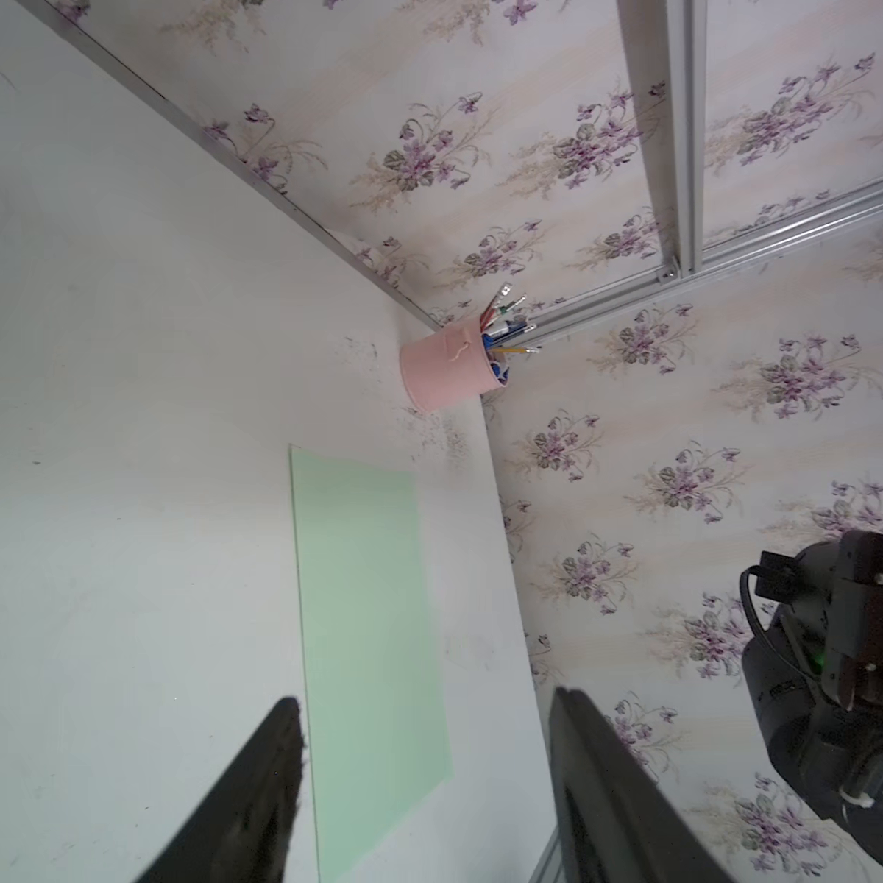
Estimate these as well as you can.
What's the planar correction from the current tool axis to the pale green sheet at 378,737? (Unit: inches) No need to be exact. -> left 2 inches and down 13 inches
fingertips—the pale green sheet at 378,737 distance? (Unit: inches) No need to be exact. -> 15 inches
